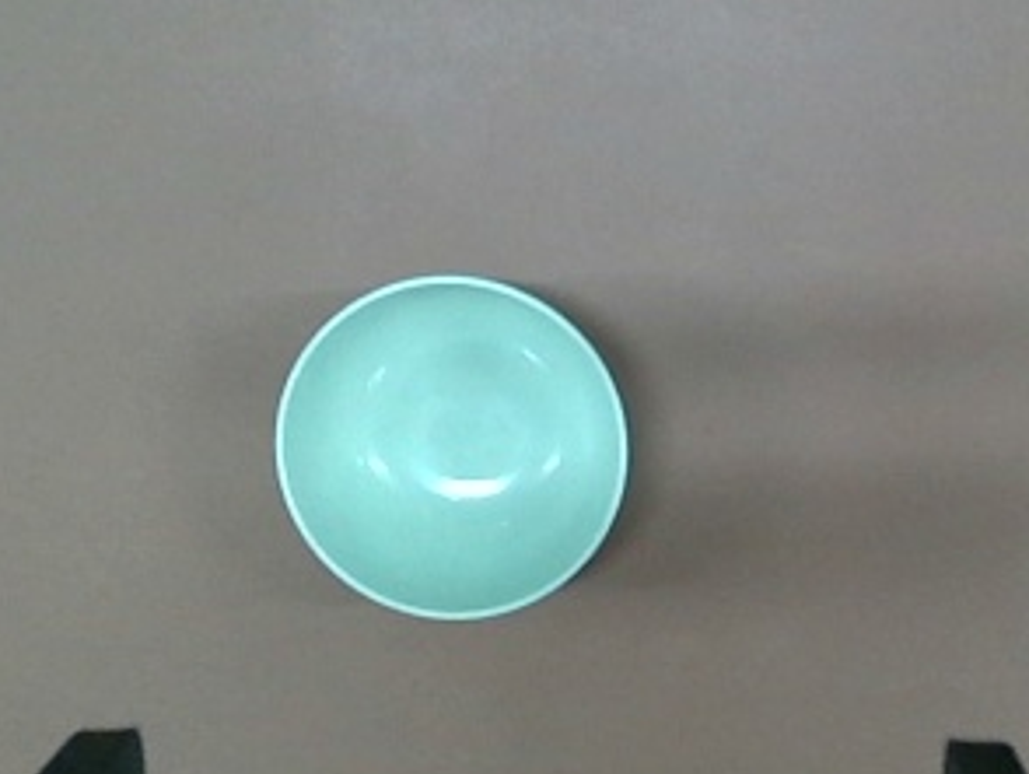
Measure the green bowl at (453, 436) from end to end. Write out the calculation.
Actual size ≈ 13.6 cm
Edges: (278, 448), (624, 448)
Size in pixels = 624 - 278 = 346 px
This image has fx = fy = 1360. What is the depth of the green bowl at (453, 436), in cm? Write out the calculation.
Distance = focal length · actual size / size in pixels = 1360 · 13.6 / 346 = 53.5 cm
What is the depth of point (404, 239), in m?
0.564
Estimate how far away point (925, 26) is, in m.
0.546
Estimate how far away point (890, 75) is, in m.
0.549
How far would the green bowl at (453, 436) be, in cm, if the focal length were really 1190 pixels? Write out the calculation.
Distance = focal length · actual size / size in pixels = 1190 · 13.6 / 346 = 46.8 cm
